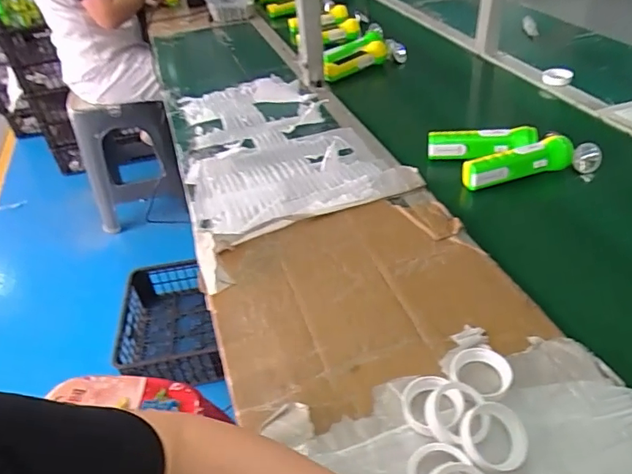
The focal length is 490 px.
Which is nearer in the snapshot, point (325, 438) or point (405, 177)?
point (325, 438)

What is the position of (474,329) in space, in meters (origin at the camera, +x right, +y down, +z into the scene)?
(0.165, 0.096, 0.499)

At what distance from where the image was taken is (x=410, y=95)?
1.048 meters

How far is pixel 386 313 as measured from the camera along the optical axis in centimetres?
53.5

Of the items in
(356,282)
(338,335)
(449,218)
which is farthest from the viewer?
(449,218)

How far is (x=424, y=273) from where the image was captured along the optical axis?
57.8cm

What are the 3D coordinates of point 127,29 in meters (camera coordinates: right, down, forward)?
(-0.445, -0.492, 1.185)

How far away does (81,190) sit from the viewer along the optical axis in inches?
68.65

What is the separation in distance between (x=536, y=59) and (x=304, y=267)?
0.806 m

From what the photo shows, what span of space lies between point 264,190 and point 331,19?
0.591 m

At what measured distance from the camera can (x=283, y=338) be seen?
518 millimetres

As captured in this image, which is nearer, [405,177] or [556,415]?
[556,415]

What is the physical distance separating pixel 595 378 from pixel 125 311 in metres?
1.207

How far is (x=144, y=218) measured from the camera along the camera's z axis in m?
1.707

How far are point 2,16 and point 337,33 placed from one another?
795 millimetres

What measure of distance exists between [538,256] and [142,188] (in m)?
1.342

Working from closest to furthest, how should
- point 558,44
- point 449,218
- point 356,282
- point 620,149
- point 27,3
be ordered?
1. point 356,282
2. point 449,218
3. point 620,149
4. point 558,44
5. point 27,3

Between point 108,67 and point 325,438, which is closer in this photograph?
point 325,438

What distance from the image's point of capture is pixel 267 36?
3.641 ft

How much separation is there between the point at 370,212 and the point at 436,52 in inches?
21.62

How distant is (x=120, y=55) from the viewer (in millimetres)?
1217

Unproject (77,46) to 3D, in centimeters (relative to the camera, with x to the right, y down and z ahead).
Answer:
(-54.2, -43.2, 114.2)

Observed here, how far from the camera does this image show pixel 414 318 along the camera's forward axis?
52.7 centimetres
